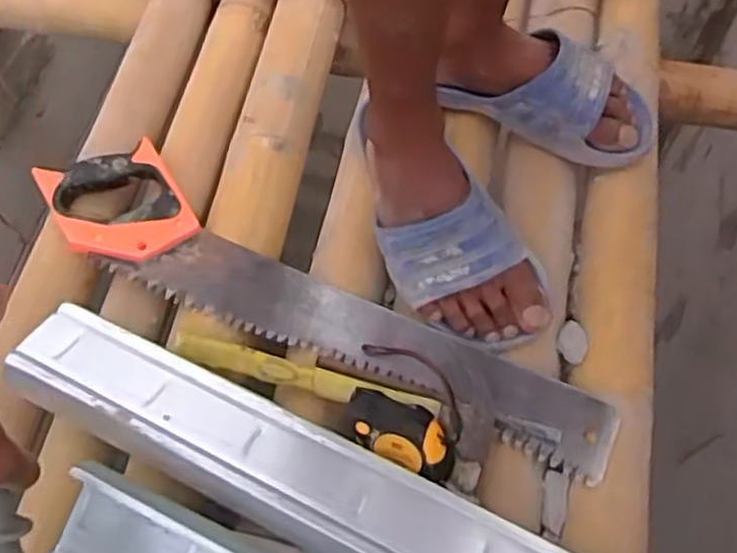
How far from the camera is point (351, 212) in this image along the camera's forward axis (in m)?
0.700

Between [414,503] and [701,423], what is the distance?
0.660 m

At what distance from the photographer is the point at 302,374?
609 mm

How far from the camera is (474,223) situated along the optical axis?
2.017ft

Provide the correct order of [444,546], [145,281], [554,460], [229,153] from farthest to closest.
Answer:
[229,153], [145,281], [554,460], [444,546]

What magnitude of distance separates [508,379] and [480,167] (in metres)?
0.227

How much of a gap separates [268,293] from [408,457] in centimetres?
19.2

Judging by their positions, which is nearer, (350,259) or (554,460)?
(554,460)

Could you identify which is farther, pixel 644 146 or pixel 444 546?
pixel 644 146

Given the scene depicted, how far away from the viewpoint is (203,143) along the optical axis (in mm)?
751

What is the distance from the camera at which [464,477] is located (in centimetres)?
58.1

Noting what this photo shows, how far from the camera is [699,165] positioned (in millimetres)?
1288

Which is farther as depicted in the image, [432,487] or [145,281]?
[145,281]

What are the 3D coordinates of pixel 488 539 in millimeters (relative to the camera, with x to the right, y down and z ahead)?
(82, 181, 536)

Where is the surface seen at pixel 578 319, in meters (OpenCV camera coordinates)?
(0.178, 0.035, 0.647)

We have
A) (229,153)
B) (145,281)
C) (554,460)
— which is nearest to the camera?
(554,460)

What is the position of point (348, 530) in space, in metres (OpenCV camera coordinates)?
(-0.015, 0.178, 0.543)

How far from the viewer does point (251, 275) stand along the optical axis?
0.667m

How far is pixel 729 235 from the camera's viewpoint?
1173 millimetres

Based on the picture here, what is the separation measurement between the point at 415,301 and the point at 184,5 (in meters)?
0.448

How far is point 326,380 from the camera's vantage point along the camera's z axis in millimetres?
611

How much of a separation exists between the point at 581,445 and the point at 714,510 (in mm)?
492

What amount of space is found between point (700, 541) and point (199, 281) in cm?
73.6
